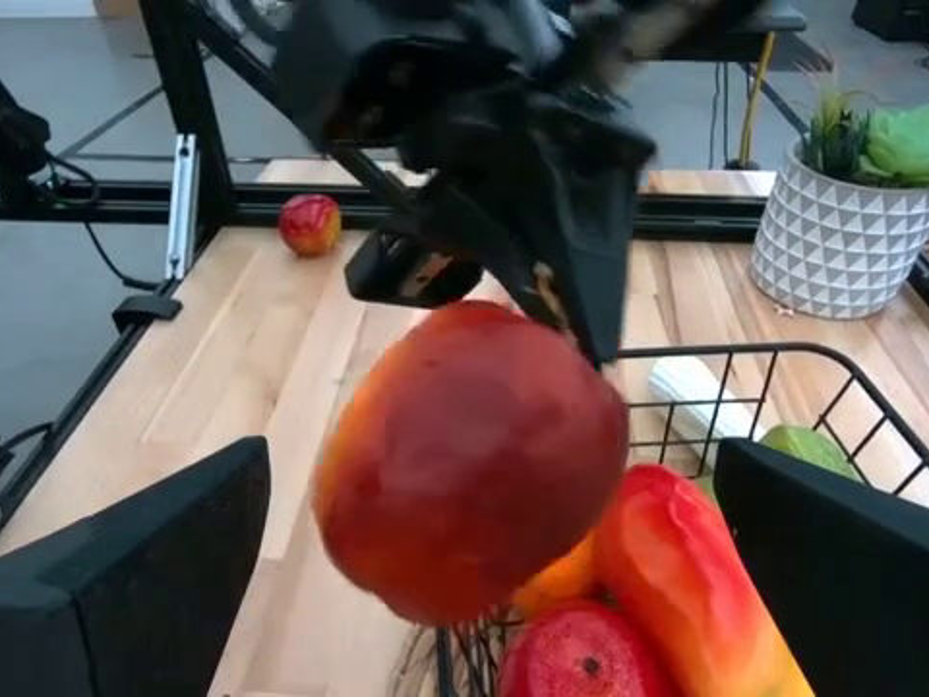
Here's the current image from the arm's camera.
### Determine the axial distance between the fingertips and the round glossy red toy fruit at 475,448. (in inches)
about 0.8 in

